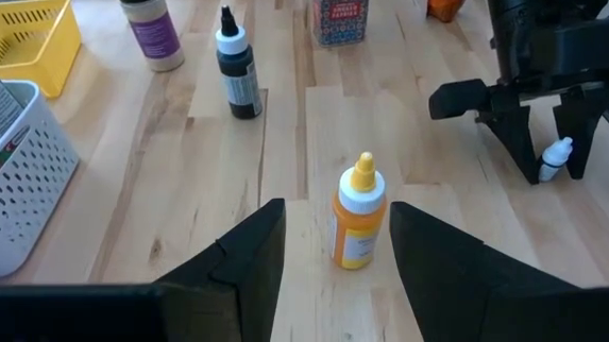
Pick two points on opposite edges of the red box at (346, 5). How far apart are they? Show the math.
True size ≈ 6.7 cm
Edges: (315, 6), (368, 5)
Apparent size = √((368 − 315)² + (6 − 5)²) = 53 px
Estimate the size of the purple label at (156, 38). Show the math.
True size ≈ 4.3 cm
Edges: (150, 22), (164, 57)
Apparent size = √((164 − 150)² + (57 − 22)²) = 38 px
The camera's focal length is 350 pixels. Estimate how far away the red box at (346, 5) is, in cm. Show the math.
Distance from the camera = focal length × true size / apparent size = 350 × 6.7 / 53 = 44.2 cm
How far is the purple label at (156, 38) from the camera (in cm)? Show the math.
Distance from the camera = focal length × true size / apparent size = 350 × 4.3 / 38 = 39.6 cm
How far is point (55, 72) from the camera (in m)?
0.397
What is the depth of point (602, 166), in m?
0.323
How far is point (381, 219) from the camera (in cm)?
21.6
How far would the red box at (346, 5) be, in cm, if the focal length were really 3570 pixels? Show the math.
Distance from the camera = focal length × true size / apparent size = 3570 × 6.7 / 53 = 451.3 cm
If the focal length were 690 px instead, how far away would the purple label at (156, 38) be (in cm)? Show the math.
Distance from the camera = focal length × true size / apparent size = 690 × 4.3 / 38 = 78.1 cm
